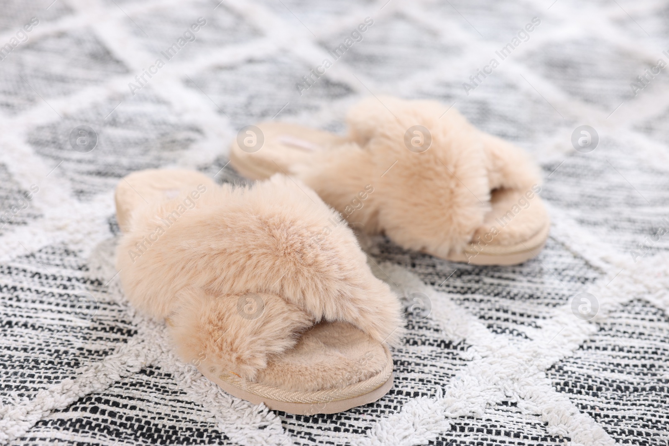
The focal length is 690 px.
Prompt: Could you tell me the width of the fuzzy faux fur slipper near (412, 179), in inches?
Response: 3.7

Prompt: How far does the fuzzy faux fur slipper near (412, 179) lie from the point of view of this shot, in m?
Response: 0.442

